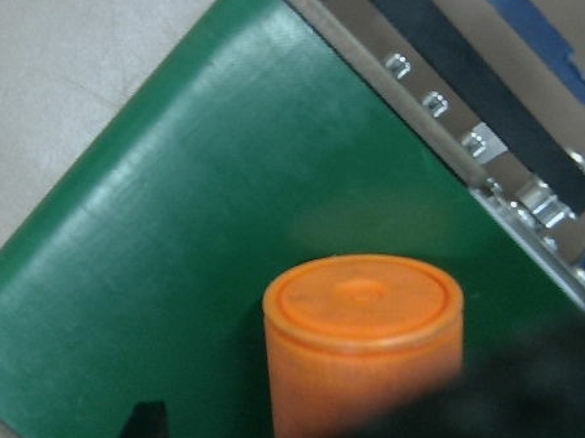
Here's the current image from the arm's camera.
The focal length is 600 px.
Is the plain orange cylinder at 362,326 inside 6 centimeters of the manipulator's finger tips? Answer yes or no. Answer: Yes
